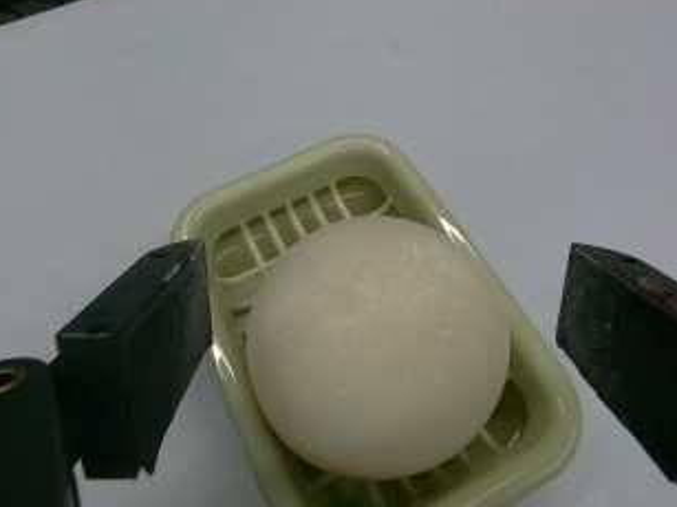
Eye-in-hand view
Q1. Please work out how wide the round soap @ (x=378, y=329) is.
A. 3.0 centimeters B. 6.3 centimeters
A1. B. 6.3 centimeters

